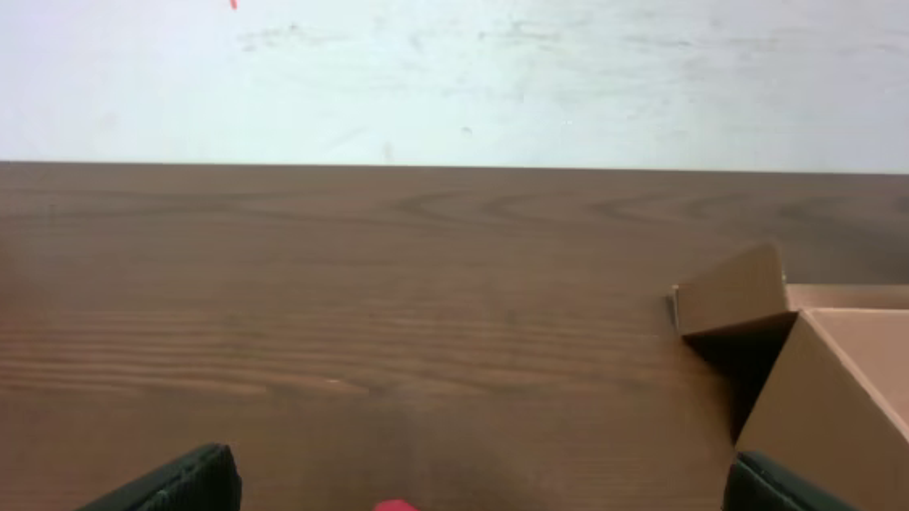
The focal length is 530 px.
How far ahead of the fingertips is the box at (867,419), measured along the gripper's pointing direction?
3.5 in along the approach axis.

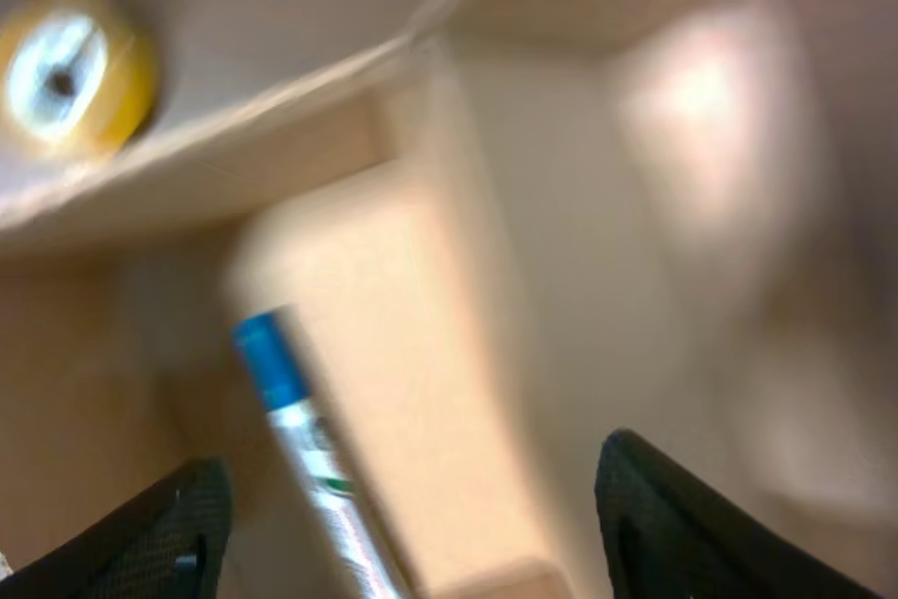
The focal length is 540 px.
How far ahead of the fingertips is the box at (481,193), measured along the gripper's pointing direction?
5.8 in along the approach axis.

